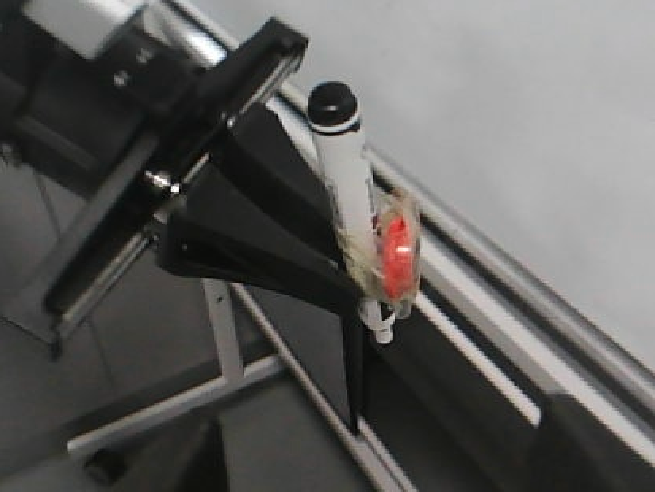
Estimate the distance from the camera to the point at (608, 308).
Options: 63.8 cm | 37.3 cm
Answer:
37.3 cm
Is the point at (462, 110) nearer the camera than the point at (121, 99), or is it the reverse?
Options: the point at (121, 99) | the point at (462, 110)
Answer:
the point at (121, 99)
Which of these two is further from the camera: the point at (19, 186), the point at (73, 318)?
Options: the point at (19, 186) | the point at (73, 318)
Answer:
the point at (19, 186)
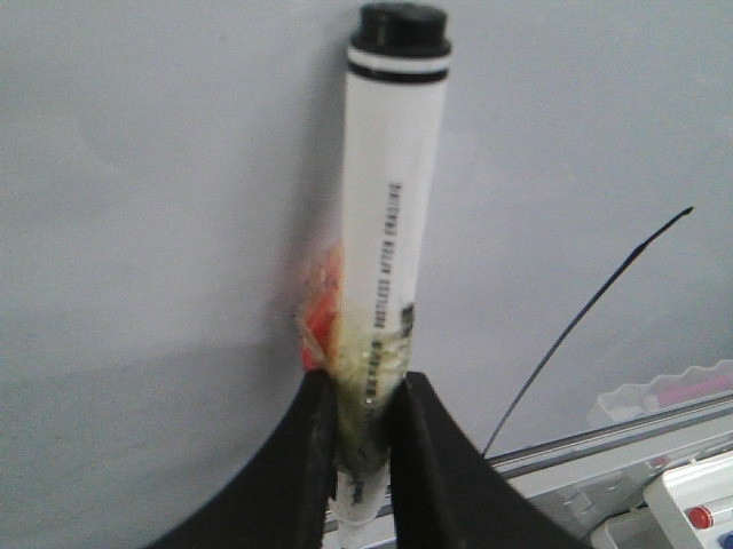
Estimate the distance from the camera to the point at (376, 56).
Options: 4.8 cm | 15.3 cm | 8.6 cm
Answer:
8.6 cm
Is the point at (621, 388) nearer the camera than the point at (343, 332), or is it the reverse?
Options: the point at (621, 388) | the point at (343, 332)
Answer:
the point at (343, 332)
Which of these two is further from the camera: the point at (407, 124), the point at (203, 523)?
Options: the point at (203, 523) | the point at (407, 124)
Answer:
the point at (407, 124)
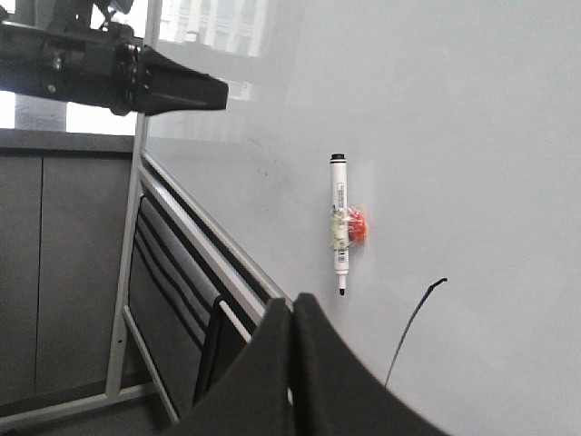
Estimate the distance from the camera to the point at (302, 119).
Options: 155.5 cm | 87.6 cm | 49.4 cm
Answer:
49.4 cm
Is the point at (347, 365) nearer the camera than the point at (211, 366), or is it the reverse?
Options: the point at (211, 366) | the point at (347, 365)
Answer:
the point at (347, 365)
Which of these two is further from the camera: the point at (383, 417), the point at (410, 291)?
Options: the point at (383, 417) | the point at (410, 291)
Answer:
the point at (410, 291)
